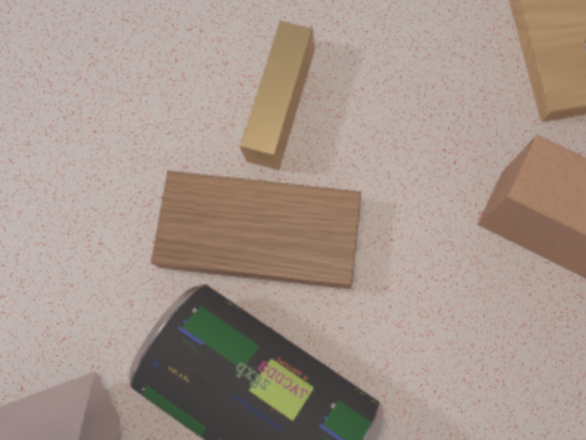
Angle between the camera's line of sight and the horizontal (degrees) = 79 degrees
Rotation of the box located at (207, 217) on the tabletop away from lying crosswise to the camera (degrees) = 7 degrees
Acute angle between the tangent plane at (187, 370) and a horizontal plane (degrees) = 10 degrees
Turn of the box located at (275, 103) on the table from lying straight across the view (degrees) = 74 degrees
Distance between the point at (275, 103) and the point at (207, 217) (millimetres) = 78 millimetres
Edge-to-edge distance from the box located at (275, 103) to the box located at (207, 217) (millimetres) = 13 millimetres
